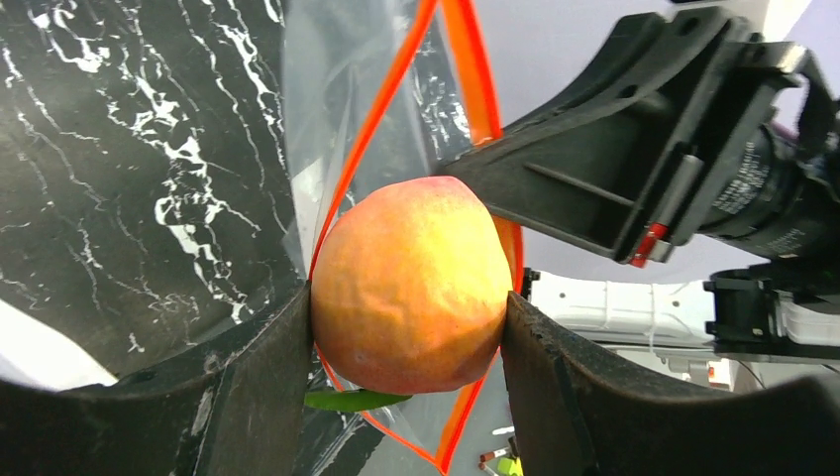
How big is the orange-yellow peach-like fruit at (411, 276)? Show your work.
Real size ≈ 6.5 cm
Endpoints: (411, 180), (411, 394)
Size in pixels = 394 - 180 = 214 px
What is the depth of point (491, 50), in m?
0.71
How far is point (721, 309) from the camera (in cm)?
45.6
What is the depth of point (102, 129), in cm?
28.7
